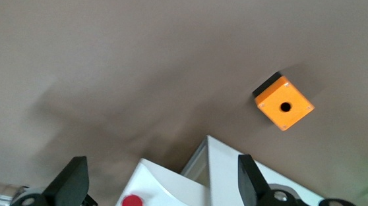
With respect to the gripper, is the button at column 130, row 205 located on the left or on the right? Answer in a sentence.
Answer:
The button at column 130, row 205 lies to the gripper's left.
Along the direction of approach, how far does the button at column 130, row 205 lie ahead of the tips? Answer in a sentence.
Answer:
Measured along the approach axis, the fingertips are short of the button at column 130, row 205 by 25.1 centimeters.
